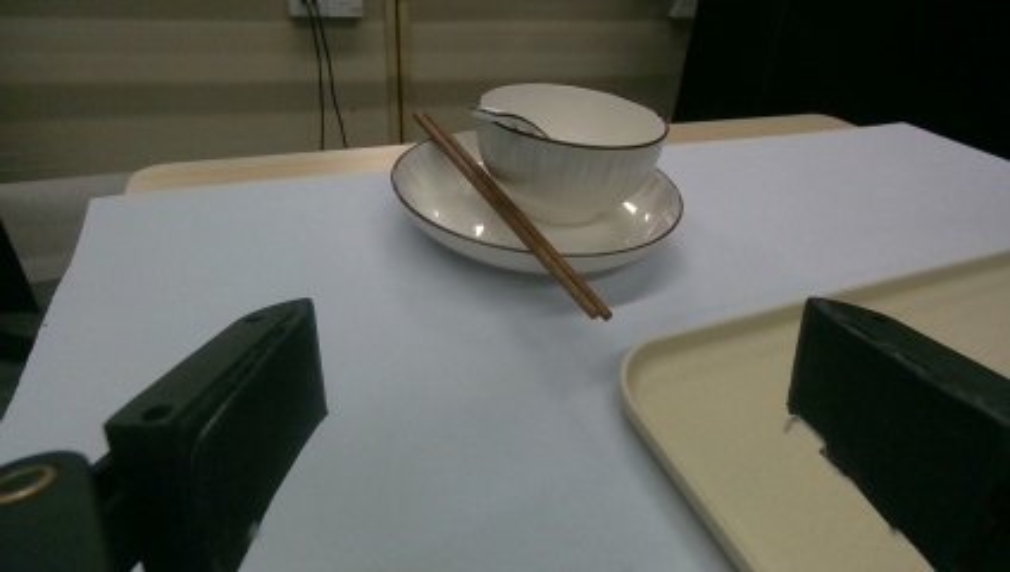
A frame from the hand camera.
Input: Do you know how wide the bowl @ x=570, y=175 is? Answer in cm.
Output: 10.0 centimeters
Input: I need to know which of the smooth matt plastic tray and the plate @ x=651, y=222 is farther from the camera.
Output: The plate
